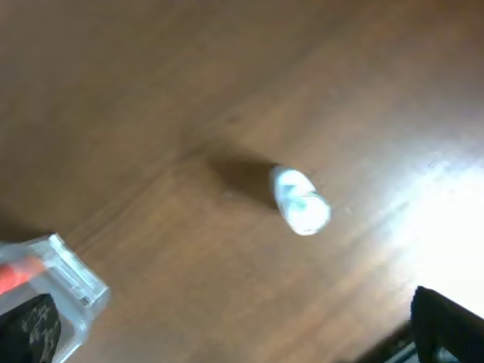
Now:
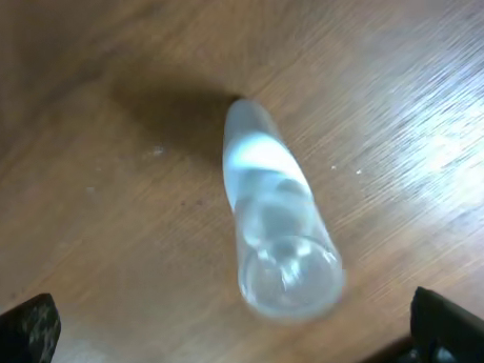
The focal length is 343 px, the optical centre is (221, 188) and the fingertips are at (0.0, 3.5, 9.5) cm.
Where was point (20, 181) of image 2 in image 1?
[148, 209]
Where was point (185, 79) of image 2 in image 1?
[250, 155]
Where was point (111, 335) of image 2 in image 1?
[181, 328]
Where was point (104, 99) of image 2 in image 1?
[203, 165]
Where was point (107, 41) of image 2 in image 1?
[209, 135]
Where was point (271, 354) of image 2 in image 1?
[297, 344]
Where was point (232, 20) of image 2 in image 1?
[277, 126]
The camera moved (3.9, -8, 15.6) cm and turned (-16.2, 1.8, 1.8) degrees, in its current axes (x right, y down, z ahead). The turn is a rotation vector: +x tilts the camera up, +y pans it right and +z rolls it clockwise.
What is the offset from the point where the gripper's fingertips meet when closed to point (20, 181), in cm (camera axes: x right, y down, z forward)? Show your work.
Match in image 1: (148, 209)
Lens distortion: small
Corrected for the turn = (148, 209) rotated by (16.2, -1.8, -1.8) degrees = (134, 113)
Disparity in x = 134 - 20 = 114 px
Pixels from centre = 134 - 221 = -87 px
Depth = (focal length × move right - pixels from centre × move ahead) / disparity = (343 × 3.9 - (-87) × 15.6) / 114 = (1337.7 - (-1357.2)) / 114 = 2694.9 / 114 = 23.6 cm
Right of the camera = (x - centre x) × depth / focal length = (20 - 221) × 23.6 / 343 = -13.8 cm
Down from the camera = (y - centre y) × depth / focal length = (181 - 188) × 23.6 / 343 = -0.5 cm
Offset = (right, down, depth) - fingertips = (-13.8, -0.5, 23.6) - (0.0, 3.5, 9.5) = (-13.8, -4.0, 14.1) cm
Between the fingers? no
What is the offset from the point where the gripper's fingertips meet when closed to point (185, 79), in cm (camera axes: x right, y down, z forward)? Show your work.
Match in image 1: (250, 155)
Lens distortion: small
Corrected for the turn = (250, 155) rotated by (16.2, -1.8, -1.8) degrees = (238, 51)
Disparity in x = 238 - 185 = 53 px
Pixels from centre = 238 - 221 = 17 px
Depth = (focal length × move right - pixels from centre × move ahead) / disparity = (343 × 3.9 - 17 × 15.6) / 53 = (1337.7 - 265.2) / 53 = 1072.5 / 53 = 20.2 cm
Right of the camera = (x - centre x) × depth / focal length = (185 - 221) × 20.2 / 343 = -2.1 cm
Down from the camera = (y - centre y) × depth / focal length = (79 - 188) × 20.2 / 343 = -6.4 cm
Offset = (right, down, depth) - fingertips = (-2.1, -6.4, 20.2) - (0.0, 3.5, 9.5) = (-2.1, -9.9, 10.7) cm
Between the fingers? no
